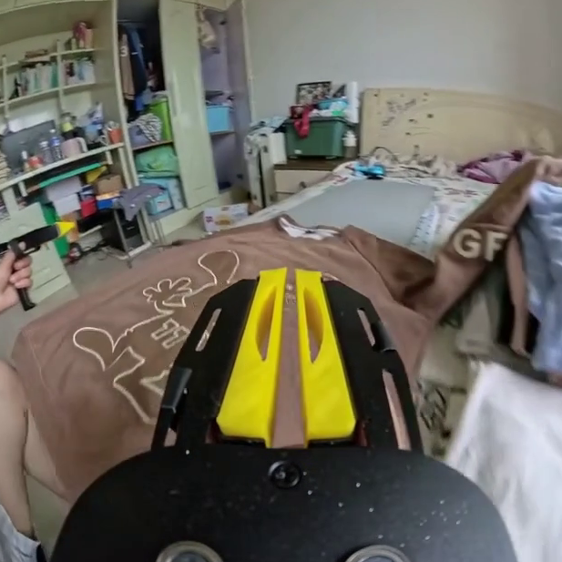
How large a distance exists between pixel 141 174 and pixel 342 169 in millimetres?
1956

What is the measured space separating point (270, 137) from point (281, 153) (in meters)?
0.215

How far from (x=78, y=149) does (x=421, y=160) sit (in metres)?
2.865

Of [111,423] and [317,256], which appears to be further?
[317,256]

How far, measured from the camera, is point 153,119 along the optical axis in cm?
212.4

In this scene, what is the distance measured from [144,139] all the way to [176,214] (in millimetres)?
870

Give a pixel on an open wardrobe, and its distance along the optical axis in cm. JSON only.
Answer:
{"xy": [170, 107], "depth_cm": 218.9}

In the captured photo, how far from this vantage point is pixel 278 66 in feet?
7.542

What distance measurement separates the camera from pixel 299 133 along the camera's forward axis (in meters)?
2.151

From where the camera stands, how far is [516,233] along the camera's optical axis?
0.349m

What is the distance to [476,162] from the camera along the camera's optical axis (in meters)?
1.587

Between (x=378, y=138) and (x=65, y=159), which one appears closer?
(x=65, y=159)

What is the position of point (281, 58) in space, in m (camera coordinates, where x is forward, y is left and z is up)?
(2.236, 0.002, 2.446)

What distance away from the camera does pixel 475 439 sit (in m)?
0.193

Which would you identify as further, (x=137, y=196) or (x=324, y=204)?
(x=137, y=196)

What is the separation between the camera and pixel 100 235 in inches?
98.84

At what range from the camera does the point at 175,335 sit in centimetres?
42.6

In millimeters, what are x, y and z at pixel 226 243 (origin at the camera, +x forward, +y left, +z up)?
(759, 163, 112)
